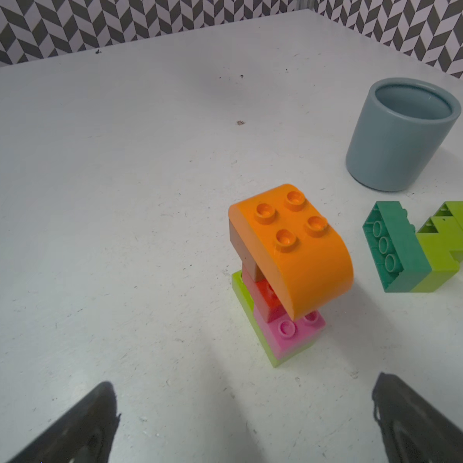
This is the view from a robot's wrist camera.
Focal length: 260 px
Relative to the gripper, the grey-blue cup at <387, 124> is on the right.
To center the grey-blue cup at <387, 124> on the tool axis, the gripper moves 13 centimetres to the right and 7 centimetres up.
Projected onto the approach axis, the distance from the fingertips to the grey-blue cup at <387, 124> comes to 17 centimetres.
